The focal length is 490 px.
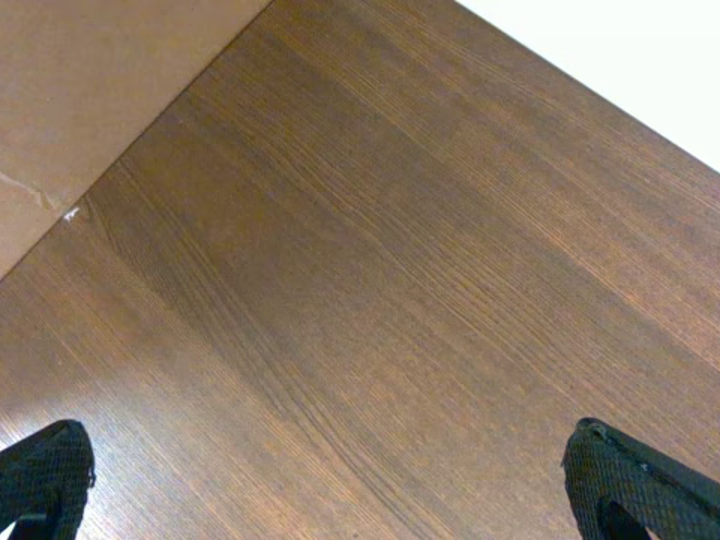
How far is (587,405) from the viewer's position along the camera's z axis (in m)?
0.418

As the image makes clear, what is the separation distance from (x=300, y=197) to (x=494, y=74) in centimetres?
23.0

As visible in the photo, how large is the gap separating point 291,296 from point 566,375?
9.92 inches

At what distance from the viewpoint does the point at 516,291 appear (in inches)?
17.46

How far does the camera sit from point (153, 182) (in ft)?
1.625

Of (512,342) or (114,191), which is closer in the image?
(512,342)

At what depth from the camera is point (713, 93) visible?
398mm

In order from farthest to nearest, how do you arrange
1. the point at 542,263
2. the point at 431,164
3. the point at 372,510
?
the point at 431,164
the point at 542,263
the point at 372,510

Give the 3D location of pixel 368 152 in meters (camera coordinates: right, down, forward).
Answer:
(0.008, -0.117, 0.485)

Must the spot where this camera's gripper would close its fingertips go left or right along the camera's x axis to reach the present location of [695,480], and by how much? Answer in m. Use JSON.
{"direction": "right", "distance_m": 0.053}

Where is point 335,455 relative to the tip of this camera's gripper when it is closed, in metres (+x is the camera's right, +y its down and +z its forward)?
(-0.016, 0.128, 0.328)

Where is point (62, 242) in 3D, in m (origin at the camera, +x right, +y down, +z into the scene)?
(-0.309, -0.029, 0.488)

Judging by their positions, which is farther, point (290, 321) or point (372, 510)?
point (290, 321)

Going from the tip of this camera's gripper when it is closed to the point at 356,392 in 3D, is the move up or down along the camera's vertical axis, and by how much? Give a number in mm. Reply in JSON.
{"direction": "down", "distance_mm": 75}

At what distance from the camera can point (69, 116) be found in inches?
16.71

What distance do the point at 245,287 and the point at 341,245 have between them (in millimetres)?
100

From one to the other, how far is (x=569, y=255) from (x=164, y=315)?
383mm

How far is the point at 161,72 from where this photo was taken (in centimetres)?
47.8

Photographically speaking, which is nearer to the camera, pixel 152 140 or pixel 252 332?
pixel 252 332

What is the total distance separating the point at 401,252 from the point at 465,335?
0.312 feet

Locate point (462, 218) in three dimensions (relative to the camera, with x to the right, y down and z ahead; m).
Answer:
(0.096, -0.048, 0.463)

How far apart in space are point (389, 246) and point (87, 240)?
1.013 feet

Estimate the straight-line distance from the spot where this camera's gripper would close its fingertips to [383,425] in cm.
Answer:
34.8

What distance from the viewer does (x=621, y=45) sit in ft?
1.381

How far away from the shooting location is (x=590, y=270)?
443 mm

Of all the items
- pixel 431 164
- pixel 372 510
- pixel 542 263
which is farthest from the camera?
pixel 431 164

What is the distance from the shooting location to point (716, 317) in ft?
1.400
